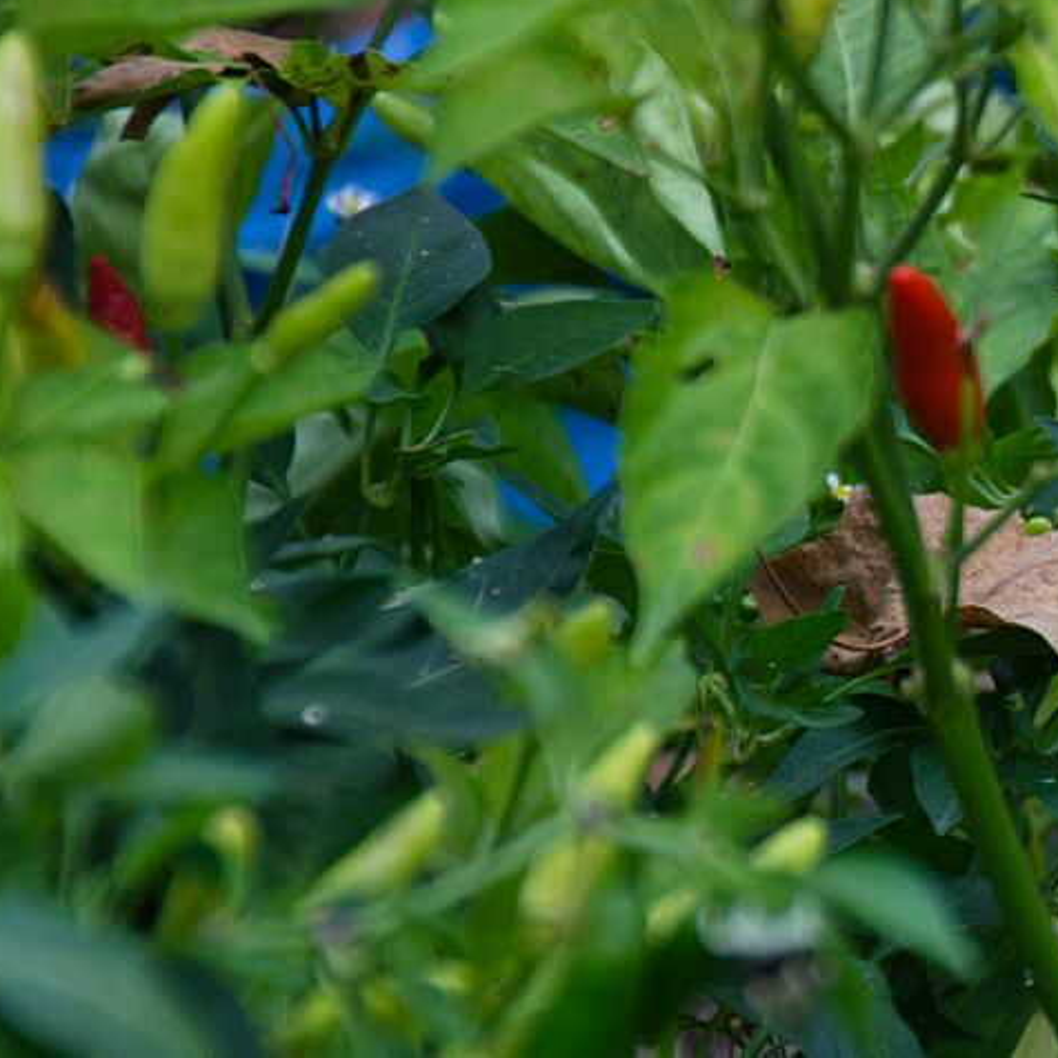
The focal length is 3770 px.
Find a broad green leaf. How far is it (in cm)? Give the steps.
Pixel: (732, 438)
Opposite edges: (639, 639), (812, 314)
Apparent size = √((812 - 639)² + (639 - 314)²) = 368 px
Physical size ≈ 4.9 cm
Distance = focal length · physical size / apparent size = 3770 · 4.9 / 368 = 50.2 cm
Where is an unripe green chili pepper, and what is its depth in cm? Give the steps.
Pixel: (5, 163)
Opposite edges: (3, 290), (7, 34)
Apparent size = √((7 - 3)² + (290 - 34)²) = 256 px
Physical size ≈ 3.5 cm
Distance = focal length · physical size / apparent size = 3770 · 3.5 / 256 = 51.5 cm
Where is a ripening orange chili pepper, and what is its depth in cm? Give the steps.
Pixel: (932, 361)
Opposite edges: (903, 267), (956, 445)
Apparent size = √((956 - 903)² + (445 - 267)²) = 186 px
Physical size ≈ 2.7 cm
Distance = focal length · physical size / apparent size = 3770 · 2.7 / 186 = 54.7 cm
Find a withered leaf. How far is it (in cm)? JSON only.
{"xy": [1007, 567], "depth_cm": 64.5}
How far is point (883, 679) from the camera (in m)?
0.660
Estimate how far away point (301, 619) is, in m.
0.572
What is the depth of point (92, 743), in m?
0.455
